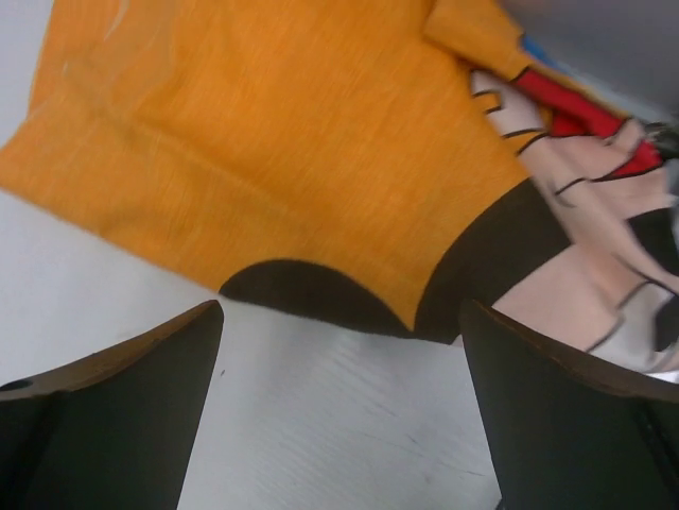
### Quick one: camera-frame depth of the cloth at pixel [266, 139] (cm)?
22.3 centimeters

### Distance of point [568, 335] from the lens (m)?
0.197 meters

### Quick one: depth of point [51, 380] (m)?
0.079 meters

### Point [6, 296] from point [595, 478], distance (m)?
0.359 meters

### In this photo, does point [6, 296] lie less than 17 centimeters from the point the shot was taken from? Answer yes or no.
no

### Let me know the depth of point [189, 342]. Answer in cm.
12.2 centimeters

